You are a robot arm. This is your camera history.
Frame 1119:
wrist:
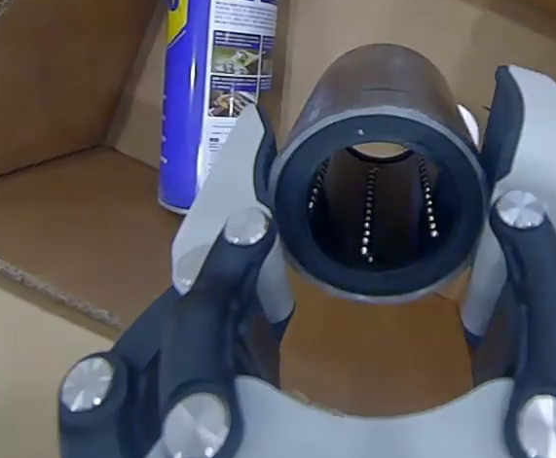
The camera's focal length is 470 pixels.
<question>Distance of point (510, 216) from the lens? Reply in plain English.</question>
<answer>Roughly 8.2 centimetres.</answer>
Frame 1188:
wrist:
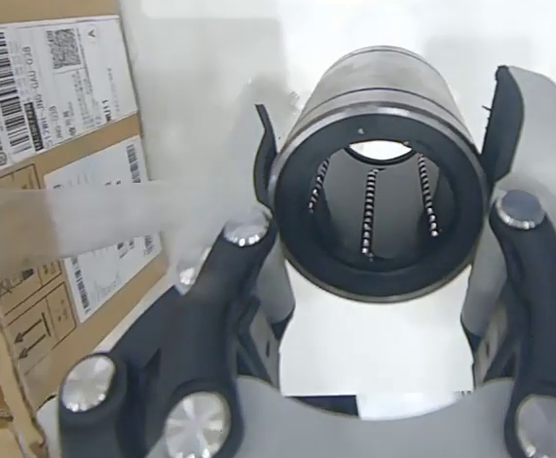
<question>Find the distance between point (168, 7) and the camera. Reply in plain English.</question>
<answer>The camera is 34.1 centimetres from point (168, 7).</answer>
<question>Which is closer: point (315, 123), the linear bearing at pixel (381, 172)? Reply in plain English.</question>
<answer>Looks like point (315, 123).</answer>
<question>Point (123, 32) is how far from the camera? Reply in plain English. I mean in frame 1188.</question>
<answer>That's 36.0 centimetres.</answer>
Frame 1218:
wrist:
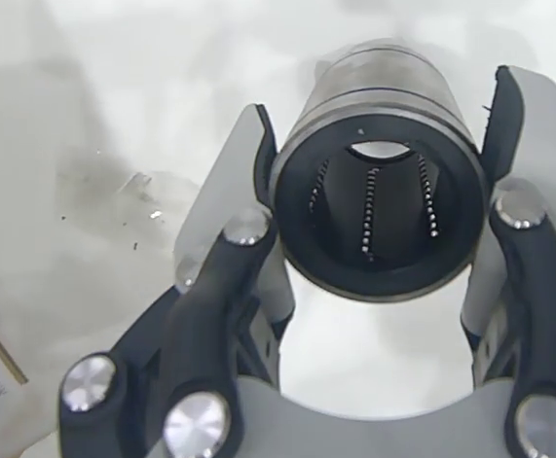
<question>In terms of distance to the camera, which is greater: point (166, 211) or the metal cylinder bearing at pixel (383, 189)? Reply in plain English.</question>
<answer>That's point (166, 211).</answer>
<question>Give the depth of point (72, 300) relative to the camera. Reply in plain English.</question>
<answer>27.7 centimetres.</answer>
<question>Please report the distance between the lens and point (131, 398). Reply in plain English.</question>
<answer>About 8.4 centimetres from the camera.</answer>
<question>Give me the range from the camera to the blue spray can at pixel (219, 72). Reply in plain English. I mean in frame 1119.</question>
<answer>The depth is 26.8 centimetres.</answer>
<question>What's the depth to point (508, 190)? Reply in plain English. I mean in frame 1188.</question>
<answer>It's about 8.7 centimetres away.</answer>
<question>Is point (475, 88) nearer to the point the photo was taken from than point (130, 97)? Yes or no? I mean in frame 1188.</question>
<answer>yes</answer>
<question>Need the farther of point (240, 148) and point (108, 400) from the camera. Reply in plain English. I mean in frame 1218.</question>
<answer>I think point (240, 148).</answer>
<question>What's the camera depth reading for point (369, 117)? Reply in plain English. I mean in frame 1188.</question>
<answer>Roughly 9.7 centimetres.</answer>
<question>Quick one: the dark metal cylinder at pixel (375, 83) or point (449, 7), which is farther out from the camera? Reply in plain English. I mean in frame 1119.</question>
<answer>Looks like point (449, 7).</answer>
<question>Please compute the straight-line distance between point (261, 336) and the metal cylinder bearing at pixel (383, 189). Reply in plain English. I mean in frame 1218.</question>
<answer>They're about 6.0 centimetres apart.</answer>
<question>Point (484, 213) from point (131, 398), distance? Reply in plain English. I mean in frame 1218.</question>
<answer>Around 7.3 centimetres, point to point.</answer>
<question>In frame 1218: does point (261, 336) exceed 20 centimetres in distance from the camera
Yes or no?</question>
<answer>no</answer>
